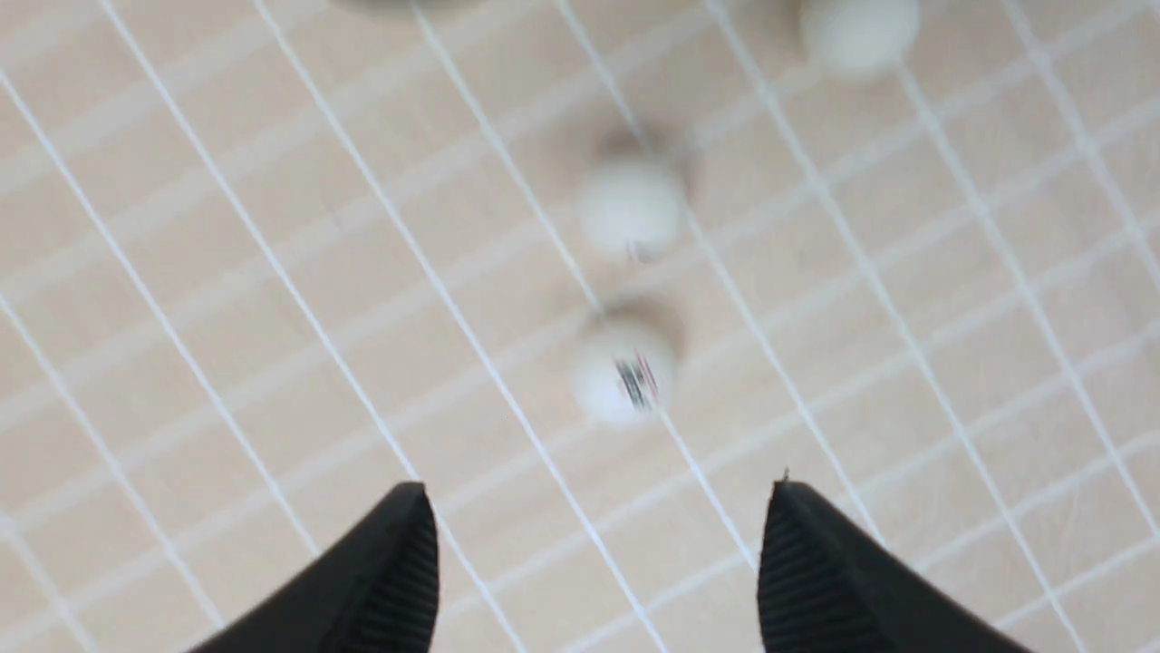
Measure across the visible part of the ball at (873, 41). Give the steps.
True size ≈ 3.7 cm
Edges: (802, 41), (913, 41)
Size in the image = 913 - 802 = 111 px
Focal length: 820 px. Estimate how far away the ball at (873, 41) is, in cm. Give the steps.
Distance = focal length * true size / size in the image = 820 * 3.7 / 111 = 27.3 cm
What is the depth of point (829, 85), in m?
0.311
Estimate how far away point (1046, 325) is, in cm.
32.2
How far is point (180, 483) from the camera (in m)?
0.323
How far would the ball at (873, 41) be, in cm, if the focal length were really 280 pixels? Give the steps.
Distance = focal length * true size / size in the image = 280 * 3.7 / 111 = 9.3 cm
